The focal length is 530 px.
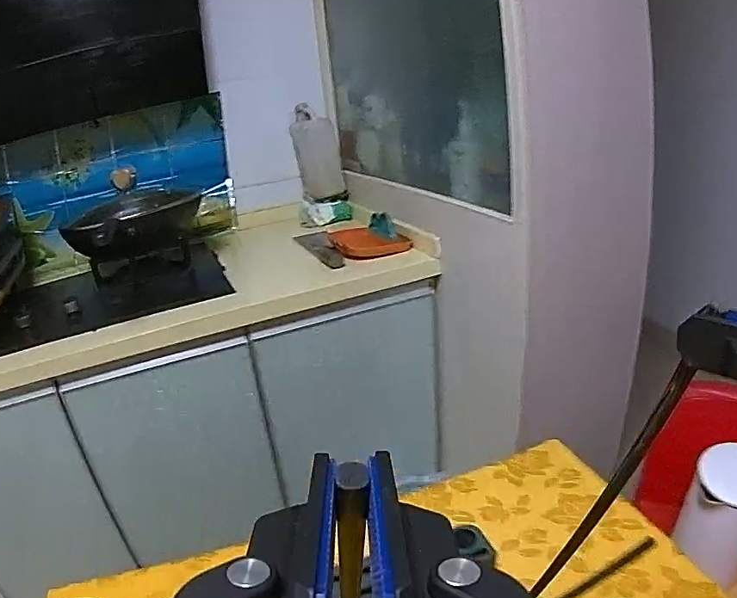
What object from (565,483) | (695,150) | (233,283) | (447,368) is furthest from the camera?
(695,150)

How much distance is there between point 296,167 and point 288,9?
458 mm

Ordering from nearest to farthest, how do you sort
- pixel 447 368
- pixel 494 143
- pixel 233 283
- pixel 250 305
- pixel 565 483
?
pixel 565 483
pixel 494 143
pixel 250 305
pixel 233 283
pixel 447 368

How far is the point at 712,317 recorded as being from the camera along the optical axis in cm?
15.2

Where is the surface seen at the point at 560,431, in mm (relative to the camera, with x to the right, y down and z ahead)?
(380, 253, 971)

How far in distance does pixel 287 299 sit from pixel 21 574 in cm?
87.0

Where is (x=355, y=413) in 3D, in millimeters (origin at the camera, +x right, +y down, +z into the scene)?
(-27, 239, 1093)

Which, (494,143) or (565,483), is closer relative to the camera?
(565,483)

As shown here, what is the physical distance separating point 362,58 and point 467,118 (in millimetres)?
451

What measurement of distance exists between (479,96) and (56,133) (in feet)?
3.37

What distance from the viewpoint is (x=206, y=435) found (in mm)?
964

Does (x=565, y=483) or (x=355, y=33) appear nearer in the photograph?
(x=565, y=483)

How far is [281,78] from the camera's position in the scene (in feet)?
4.43

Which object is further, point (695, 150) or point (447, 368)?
point (695, 150)

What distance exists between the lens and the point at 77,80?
1.02 m

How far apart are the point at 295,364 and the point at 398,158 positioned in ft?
1.66

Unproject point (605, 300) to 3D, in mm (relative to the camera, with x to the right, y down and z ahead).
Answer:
(433, -3, 902)

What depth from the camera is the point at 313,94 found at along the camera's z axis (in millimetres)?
1401

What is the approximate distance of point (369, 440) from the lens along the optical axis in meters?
1.13

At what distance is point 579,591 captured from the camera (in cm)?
43.6

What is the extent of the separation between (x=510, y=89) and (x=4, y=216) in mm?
1027

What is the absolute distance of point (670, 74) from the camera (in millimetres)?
1793

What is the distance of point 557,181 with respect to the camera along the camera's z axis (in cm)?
76.9
